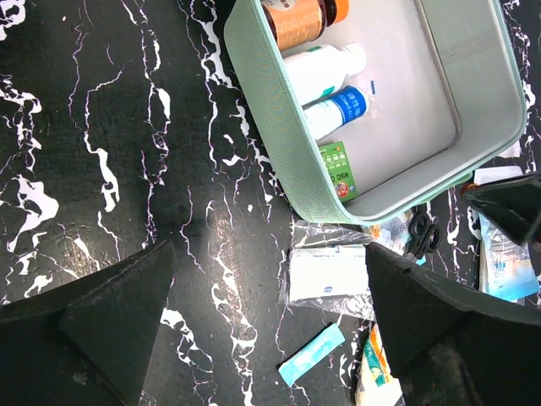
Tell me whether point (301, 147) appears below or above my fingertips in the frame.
In the frame, point (301, 147) is above the fingertips.

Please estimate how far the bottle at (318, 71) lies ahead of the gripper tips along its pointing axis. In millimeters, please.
193 millimetres forward.

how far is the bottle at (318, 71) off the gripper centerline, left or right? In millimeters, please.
41 millimetres to the right, more or less.

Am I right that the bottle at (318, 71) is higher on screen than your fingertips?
Yes.

